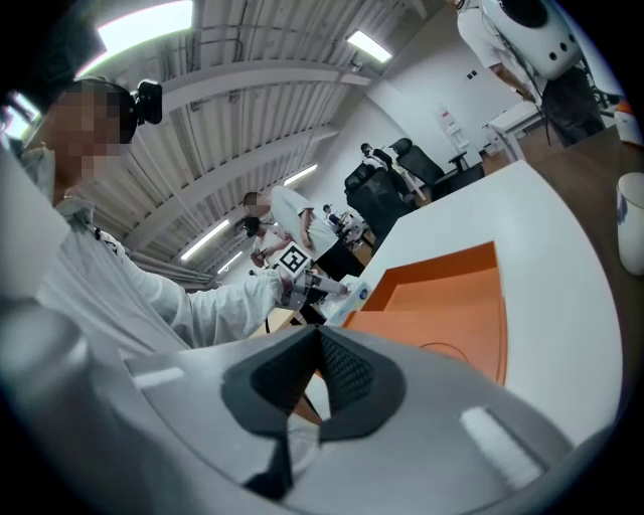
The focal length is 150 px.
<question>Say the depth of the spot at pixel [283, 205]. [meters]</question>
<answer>It's 1.227 meters away.</answer>
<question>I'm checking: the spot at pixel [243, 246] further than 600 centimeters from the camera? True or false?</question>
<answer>False.</answer>
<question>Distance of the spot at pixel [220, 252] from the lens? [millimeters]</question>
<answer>Estimated at 3999 millimeters.</answer>
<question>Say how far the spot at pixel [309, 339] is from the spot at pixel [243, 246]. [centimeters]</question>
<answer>I get 483.2 centimeters.</answer>
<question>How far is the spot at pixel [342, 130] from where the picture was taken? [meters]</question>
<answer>About 3.203 meters.</answer>
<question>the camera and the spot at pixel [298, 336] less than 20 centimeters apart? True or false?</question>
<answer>True.</answer>
